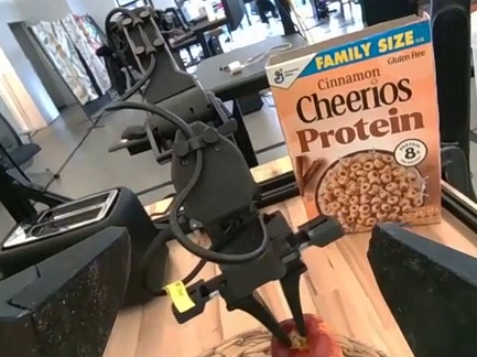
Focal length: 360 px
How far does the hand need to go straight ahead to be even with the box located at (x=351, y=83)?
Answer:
Estimated 0.380 m.
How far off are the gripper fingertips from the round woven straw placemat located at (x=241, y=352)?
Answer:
Looks like 0.412 m.
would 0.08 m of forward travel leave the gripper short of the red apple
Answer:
yes
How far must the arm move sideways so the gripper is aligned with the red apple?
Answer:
Maybe 0.084 m right.
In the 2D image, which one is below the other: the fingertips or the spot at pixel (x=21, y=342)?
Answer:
The spot at pixel (x=21, y=342) appears below the fingertips in the 2D image.
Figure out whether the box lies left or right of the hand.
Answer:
The box? right.
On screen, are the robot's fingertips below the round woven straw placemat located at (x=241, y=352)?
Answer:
No.
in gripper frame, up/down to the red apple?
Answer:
Approximately 0.233 m down.
